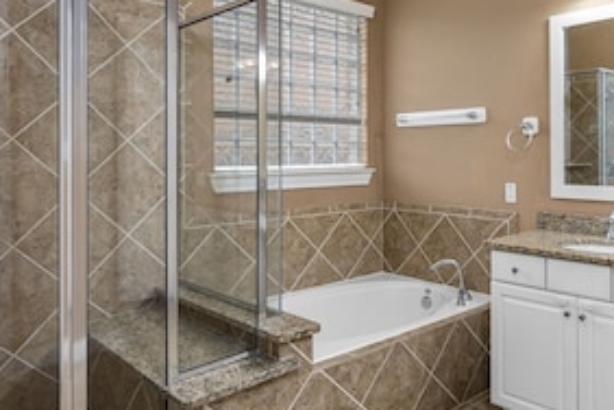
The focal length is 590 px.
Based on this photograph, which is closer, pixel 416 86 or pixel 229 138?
pixel 229 138

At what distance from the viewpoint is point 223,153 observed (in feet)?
7.49

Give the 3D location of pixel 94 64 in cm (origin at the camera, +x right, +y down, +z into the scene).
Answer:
(-67, -47, 203)

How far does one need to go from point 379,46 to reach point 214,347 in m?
2.24

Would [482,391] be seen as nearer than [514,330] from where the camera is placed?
No

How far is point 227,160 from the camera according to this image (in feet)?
7.55

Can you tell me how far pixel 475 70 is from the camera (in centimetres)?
319

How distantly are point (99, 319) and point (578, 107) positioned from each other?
2235 millimetres

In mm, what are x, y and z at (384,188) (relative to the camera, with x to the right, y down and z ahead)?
(521, -115, 3789)

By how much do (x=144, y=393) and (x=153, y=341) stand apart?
0.17m

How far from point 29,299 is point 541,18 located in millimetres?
2521

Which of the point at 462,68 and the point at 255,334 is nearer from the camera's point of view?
the point at 255,334

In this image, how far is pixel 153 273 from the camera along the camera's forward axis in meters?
2.14

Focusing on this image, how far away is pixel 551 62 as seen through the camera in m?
2.77

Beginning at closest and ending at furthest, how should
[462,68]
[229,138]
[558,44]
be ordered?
1. [229,138]
2. [558,44]
3. [462,68]

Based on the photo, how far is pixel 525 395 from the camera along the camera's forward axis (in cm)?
249

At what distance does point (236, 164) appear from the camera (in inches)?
91.1

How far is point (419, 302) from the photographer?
135 inches

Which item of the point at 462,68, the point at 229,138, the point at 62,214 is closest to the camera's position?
the point at 62,214

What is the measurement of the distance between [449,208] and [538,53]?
1.01 metres

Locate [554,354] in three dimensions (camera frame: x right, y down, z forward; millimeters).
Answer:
(1021, 606, 2355)

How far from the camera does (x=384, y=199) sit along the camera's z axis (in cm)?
380

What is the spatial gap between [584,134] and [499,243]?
0.72 metres
